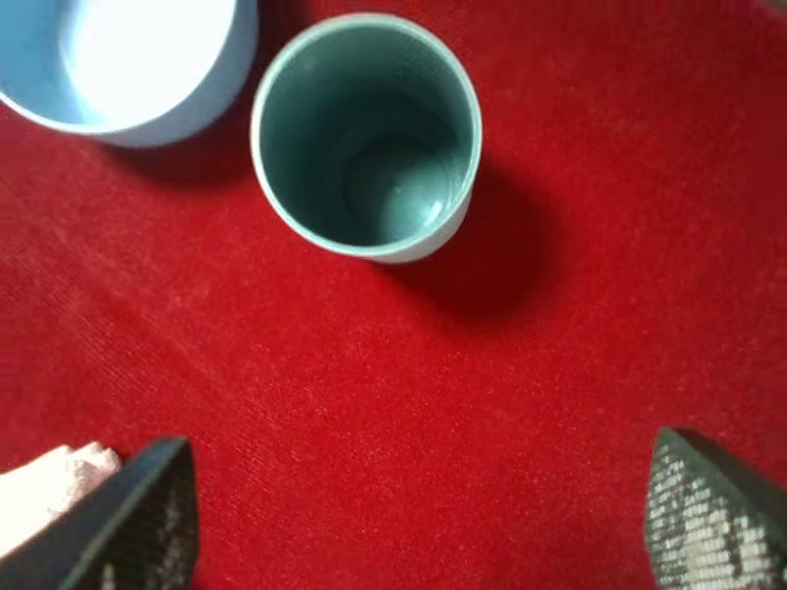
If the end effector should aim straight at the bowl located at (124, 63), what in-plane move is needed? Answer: About 12.2 centimetres left and 4.4 centimetres up.
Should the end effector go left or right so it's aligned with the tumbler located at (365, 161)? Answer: Left, that's it.
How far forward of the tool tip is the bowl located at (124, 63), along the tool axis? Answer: 24.8 centimetres or so.
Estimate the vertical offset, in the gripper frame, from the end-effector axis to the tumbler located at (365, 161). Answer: Move 0.6 centimetres up.
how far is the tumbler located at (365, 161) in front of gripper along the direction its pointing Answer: 22.2 centimetres.
